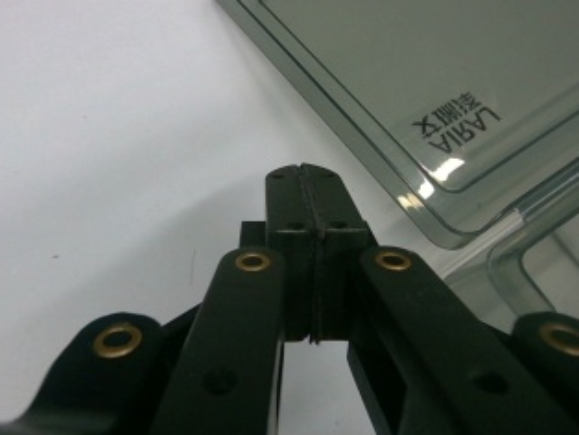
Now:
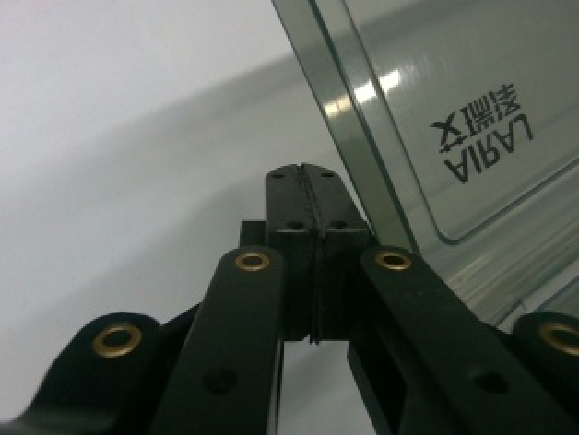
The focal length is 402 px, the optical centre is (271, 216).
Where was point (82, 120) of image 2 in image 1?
[152, 85]
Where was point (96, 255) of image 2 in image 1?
[172, 191]
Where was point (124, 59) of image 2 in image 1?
[182, 34]
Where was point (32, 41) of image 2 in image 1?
[107, 22]
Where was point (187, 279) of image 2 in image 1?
[245, 209]
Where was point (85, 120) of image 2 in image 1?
[155, 85]
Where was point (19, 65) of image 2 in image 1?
[98, 42]
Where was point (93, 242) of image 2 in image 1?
[168, 181]
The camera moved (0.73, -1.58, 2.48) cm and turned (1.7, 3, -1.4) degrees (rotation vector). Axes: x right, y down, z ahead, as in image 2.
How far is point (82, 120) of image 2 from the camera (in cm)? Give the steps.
Match in image 1: (152, 85)
Lens distortion: small
Corrected for the turn = (152, 85) rotated by (-1.7, -3, 1.4) degrees = (133, 93)
Disparity in x = 133 - 82 = 51 px
Pixels from centre = 133 - 271 = -138 px
Depth = (focal length * move right - pixels from centre * move ahead) / disparity = (402 * 0.73 - (-138) * 2.48) / 51 = (293.46 - (-342.24)) / 51 = 635.7 / 51 = 12.5 cm
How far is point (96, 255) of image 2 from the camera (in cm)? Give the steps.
Match in image 1: (172, 191)
Lens distortion: small
Corrected for the turn = (172, 191) rotated by (-1.7, -3, 1.4) degrees = (150, 200)
Disparity in y = 200 - 255 = -55 px
Pixels from centre = 200 - 216 = -16 px
Depth = (focal length * move down - pixels from centre * move ahead) / disparity = (402 * (-1.58) - (-16) * 2.48) / (-55) = (-635.16 - (-39.68)) / (-55) = -595.48 / (-55) = 10.8 cm
